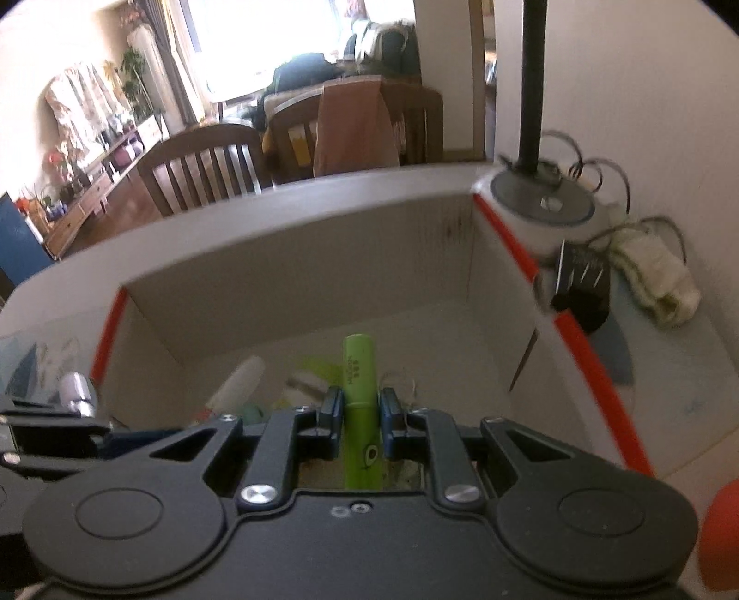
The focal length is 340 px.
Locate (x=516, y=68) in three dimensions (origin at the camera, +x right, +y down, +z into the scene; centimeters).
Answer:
(36.3, -58.8, 59.9)

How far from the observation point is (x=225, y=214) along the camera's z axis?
46.0cm

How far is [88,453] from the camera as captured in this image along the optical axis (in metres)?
0.14

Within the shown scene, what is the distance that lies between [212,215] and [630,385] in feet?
1.80

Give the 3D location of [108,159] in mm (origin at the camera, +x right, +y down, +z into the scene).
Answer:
(-2624, -1618, 2547)

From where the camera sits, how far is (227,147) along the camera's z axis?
784 mm

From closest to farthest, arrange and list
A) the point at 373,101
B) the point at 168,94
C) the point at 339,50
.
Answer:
the point at 373,101 → the point at 339,50 → the point at 168,94

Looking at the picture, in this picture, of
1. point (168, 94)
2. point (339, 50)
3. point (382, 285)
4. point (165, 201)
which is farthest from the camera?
point (168, 94)

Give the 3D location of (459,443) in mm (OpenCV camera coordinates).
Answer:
(23, 30, 75)

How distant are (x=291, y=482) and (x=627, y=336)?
310 millimetres

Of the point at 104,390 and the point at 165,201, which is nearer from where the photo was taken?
the point at 104,390

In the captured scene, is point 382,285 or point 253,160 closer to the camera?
point 382,285

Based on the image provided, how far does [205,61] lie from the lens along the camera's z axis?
3.19m

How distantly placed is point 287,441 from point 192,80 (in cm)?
507.5

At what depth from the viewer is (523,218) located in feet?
1.02

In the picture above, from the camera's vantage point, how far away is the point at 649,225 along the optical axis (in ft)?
1.14

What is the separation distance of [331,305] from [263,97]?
6.699 feet

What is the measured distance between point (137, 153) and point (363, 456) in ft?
13.84

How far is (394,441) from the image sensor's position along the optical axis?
0.09 metres

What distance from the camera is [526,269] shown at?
0.17m

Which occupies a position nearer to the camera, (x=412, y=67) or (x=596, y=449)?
(x=596, y=449)

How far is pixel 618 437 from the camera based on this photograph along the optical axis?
0.11 meters

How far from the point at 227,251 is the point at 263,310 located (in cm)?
6.3
